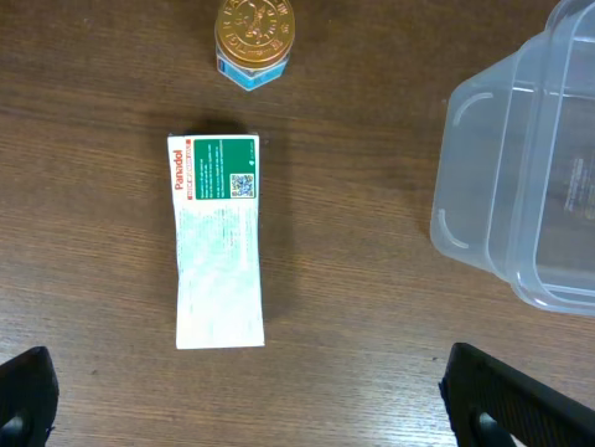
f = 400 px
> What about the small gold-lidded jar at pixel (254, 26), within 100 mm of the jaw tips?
no
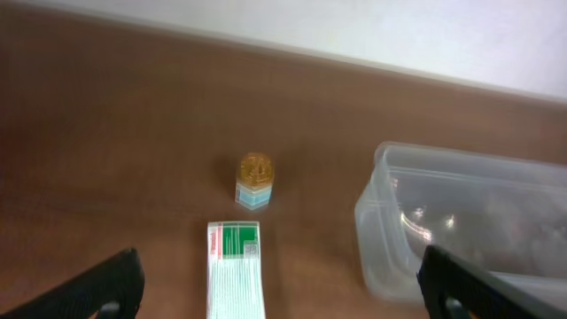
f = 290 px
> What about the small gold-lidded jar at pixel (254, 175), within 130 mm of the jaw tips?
no
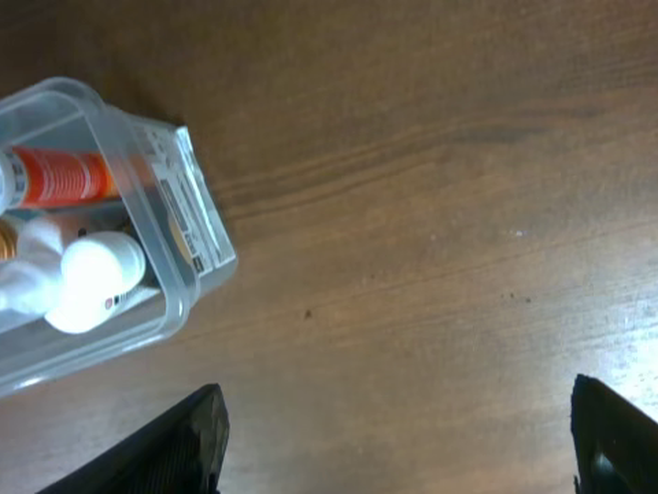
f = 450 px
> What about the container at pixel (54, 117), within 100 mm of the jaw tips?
no
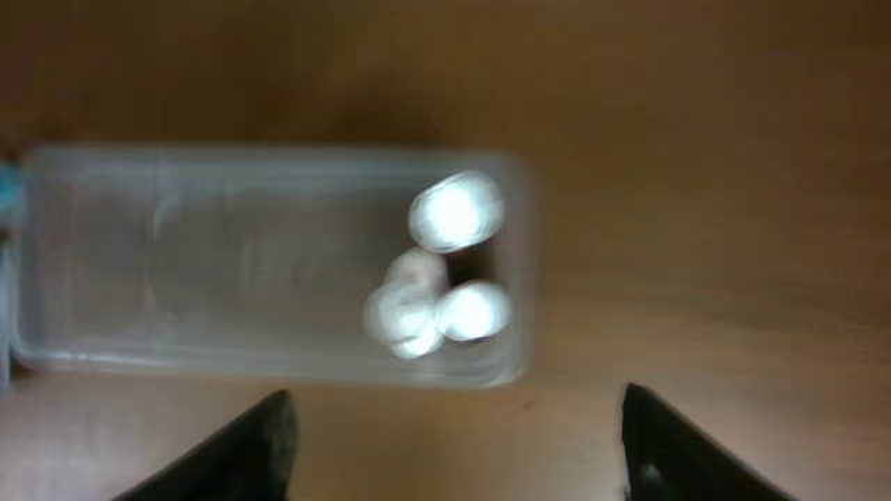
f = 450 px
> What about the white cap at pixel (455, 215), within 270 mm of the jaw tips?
yes
